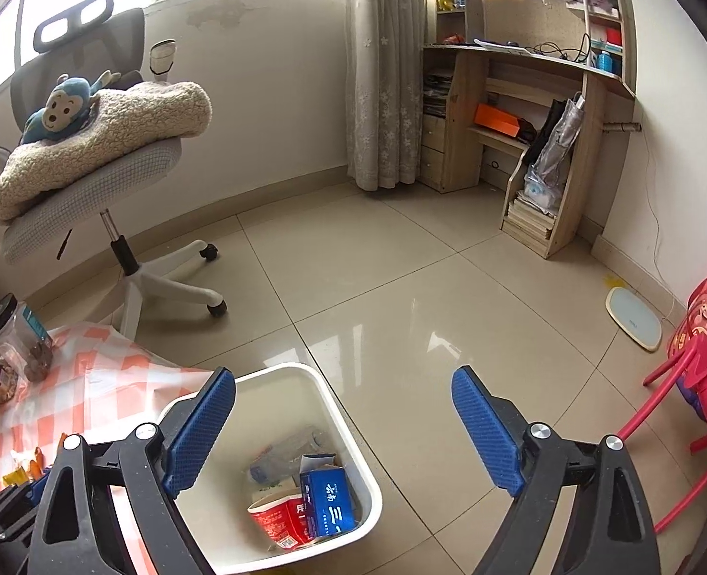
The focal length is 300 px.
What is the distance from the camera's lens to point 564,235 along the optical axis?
36.49 inches

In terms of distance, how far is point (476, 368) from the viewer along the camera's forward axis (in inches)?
25.02

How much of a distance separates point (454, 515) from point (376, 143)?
1.25m

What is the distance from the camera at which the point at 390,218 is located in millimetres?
1160

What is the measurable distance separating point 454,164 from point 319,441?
1303 mm

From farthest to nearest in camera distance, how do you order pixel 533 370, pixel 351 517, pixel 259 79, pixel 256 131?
pixel 256 131 > pixel 259 79 > pixel 533 370 > pixel 351 517

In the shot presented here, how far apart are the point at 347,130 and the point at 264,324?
92.8 centimetres

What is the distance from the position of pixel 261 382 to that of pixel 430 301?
1.887 feet

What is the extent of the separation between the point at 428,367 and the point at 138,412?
0.58 metres

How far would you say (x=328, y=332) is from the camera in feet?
2.42

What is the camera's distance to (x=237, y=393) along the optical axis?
0.34m

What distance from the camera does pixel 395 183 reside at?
4.154 ft

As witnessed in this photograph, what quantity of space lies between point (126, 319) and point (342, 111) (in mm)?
1249

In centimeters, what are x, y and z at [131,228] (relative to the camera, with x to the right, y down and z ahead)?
(-98.9, -27.0, 102.7)

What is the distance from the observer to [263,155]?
3.904 feet

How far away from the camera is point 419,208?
3.994ft

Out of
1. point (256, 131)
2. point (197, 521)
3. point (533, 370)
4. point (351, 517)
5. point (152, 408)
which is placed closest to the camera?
point (197, 521)

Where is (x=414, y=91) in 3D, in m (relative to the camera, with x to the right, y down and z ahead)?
(0.265, -0.831, 1.034)

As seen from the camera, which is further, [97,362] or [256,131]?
[256,131]

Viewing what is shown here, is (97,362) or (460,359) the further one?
(460,359)

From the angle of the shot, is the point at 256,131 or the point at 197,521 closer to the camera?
the point at 197,521

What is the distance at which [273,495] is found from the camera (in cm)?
36.1

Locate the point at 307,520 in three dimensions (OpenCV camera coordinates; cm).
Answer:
(-6.6, 34.7, 33.5)
